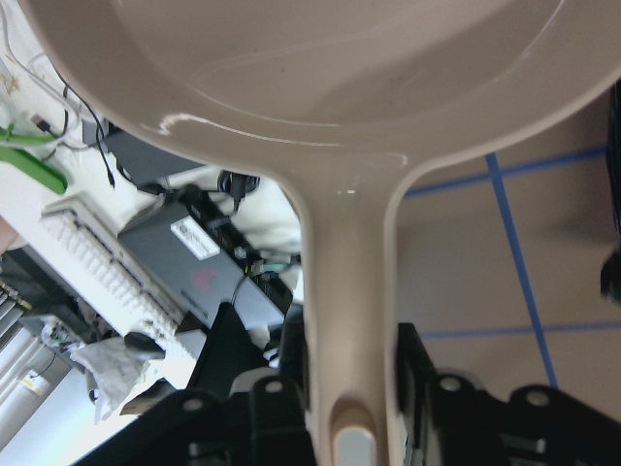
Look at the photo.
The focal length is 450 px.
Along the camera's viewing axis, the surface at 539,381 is 60.6 centimetres out.
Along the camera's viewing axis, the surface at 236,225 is 66.7 centimetres out.
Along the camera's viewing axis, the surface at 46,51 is 14.3 centimetres out.
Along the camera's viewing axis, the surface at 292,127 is 19.5 centimetres out.
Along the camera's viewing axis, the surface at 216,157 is 15.2 centimetres out.
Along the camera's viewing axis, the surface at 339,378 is 14.1 centimetres out.
